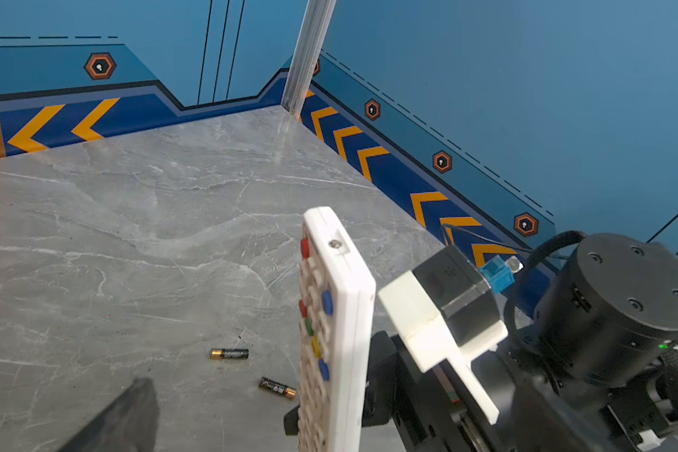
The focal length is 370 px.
Laterally, the battery @ (x=267, y=383) lies away from the gripper tips by 7.6 cm to the left.
Relative to where the jaws point in the wrist view, the remote is 0.4 cm up.
Along the gripper's pointing direction, the remote lies ahead of the fingertips by 3.6 cm.
The axial distance from the jaws to the battery @ (x=267, y=383) is 23.0 cm.
